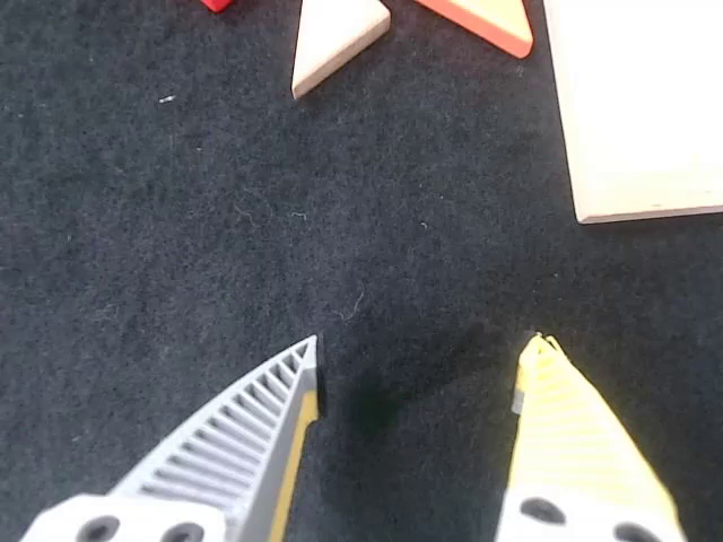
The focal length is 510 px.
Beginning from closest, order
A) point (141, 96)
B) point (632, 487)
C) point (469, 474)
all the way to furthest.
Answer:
point (632, 487) → point (469, 474) → point (141, 96)

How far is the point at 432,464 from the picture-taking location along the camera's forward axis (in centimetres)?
12.6

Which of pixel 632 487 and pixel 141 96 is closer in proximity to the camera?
pixel 632 487

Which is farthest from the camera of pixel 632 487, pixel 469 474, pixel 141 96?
pixel 141 96

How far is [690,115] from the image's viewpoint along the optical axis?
0.458 feet

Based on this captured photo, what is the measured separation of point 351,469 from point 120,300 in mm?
76

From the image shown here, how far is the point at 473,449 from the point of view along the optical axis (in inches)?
4.97

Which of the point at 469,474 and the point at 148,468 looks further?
the point at 469,474

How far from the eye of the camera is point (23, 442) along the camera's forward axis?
137 mm

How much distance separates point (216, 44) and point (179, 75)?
0.046ft

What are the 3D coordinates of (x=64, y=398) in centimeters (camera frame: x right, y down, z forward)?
(-7.6, 3.6, 13.8)

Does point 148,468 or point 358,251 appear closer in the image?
point 148,468

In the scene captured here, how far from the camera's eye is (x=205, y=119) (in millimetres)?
147

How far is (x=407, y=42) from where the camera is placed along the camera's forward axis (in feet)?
0.485

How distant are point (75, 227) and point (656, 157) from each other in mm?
160

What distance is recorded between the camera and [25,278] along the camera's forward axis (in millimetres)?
143

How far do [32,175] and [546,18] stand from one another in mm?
153

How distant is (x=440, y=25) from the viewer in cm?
14.8

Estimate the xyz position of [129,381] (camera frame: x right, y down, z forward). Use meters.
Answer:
(-0.057, 0.030, 0.133)

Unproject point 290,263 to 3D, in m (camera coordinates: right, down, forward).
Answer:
(-0.015, 0.000, 0.134)

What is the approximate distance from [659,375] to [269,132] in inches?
4.69

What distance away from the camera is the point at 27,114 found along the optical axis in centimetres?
15.0
